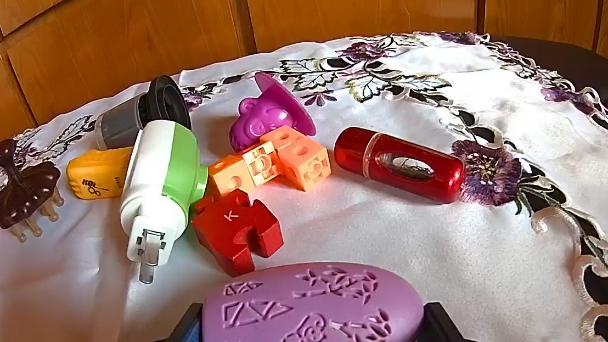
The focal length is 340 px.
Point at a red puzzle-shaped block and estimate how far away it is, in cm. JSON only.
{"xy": [237, 231], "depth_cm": 14.5}
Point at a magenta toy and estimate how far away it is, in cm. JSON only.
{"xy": [267, 116], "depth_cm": 19.6}
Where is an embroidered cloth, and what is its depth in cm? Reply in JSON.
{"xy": [514, 250], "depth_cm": 13.5}
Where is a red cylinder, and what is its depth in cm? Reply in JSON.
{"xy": [399, 165], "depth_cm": 16.6}
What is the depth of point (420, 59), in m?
0.318
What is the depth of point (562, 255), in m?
0.127
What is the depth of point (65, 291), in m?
0.140
